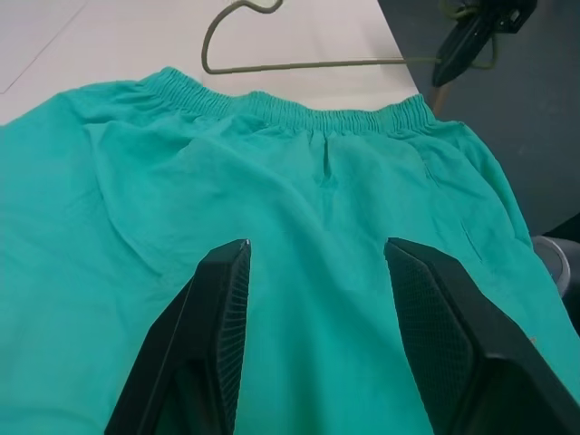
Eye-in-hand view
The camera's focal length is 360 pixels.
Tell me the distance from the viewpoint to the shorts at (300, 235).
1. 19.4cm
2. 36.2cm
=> 1.
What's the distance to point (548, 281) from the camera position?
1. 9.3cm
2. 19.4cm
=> 2.
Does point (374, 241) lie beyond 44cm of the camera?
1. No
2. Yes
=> 1.
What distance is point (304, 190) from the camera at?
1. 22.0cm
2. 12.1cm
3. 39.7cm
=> 1.
